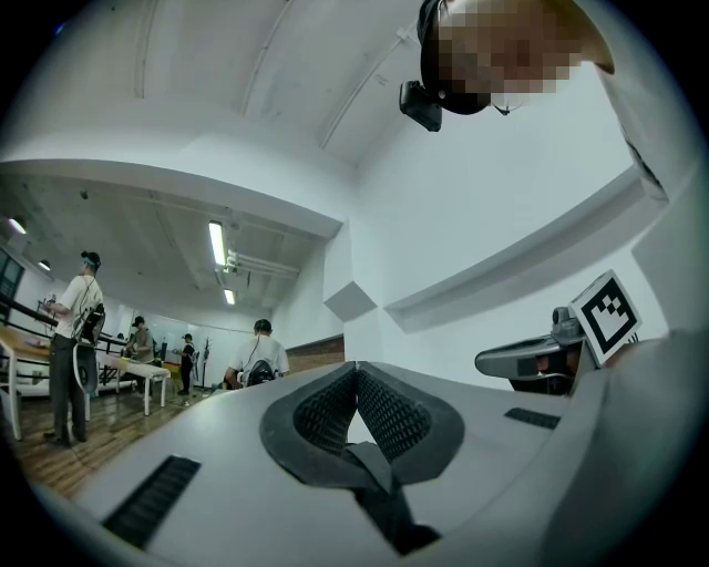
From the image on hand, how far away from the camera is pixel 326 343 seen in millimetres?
1934

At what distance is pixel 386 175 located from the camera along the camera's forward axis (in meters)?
1.26

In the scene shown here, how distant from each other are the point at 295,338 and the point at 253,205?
2201 mm

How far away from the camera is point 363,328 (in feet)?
3.35

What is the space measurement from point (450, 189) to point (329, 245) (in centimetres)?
100.7

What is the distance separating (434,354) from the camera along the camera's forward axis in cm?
76.0

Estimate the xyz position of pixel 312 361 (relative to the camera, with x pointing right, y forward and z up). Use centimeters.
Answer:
(-60.5, 219.3, -116.2)

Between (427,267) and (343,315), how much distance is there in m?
0.67

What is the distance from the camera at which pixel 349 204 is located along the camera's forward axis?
1452 millimetres

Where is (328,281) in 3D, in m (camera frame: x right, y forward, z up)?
(-0.204, 1.240, -0.017)

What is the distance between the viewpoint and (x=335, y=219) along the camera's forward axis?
125.7 centimetres

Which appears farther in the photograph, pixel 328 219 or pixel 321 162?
pixel 321 162

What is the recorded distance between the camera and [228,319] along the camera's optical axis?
5086 mm

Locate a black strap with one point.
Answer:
[379, 493]

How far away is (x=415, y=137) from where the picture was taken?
1029mm

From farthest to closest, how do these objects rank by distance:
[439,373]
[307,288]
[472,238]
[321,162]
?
[307,288] > [321,162] > [439,373] > [472,238]

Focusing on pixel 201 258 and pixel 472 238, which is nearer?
pixel 472 238

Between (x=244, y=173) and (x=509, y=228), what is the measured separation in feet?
5.07
